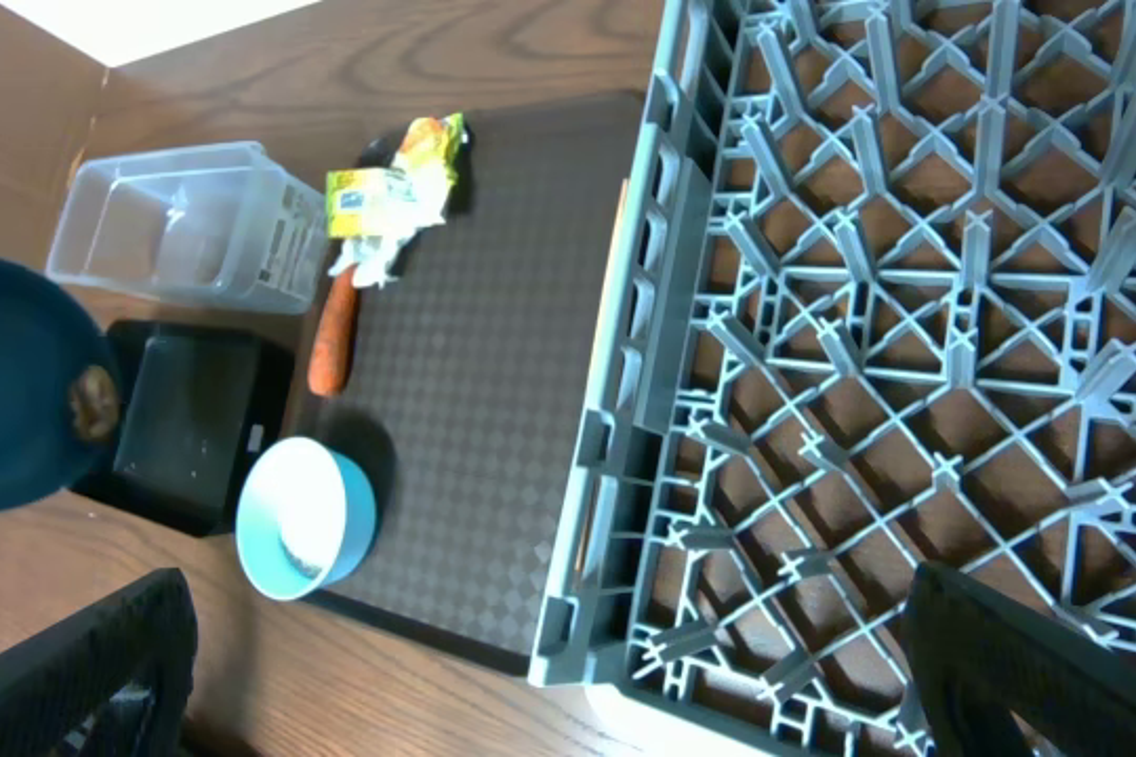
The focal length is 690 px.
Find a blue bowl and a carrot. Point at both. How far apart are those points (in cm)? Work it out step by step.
Blue bowl: at (9, 451), depth ≈ 52.4 cm
Carrot: at (327, 369), depth ≈ 56.8 cm
Difference across the image ≈ 24.2 cm
Depth difference = 56.8 - 52.4 = 4.4 cm
Total distance = sqrt(difference across the image^2 + depth difference^2) = sqrt(24.2^2 + 4.4^2) = 24.6 cm
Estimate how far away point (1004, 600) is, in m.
0.08
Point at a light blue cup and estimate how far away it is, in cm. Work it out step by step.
Location: (308, 503)
Edges: (266, 596), (337, 455)
Span in the image = sqrt((337 - 266)^2 + (596 - 455)^2) = 158 px
Real span ≈ 12.6 cm
Depth = focal length * real span / span in the image = 690 * 12.6 / 158 = 55.0 cm
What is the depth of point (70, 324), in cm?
56.7
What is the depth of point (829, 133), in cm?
40.4
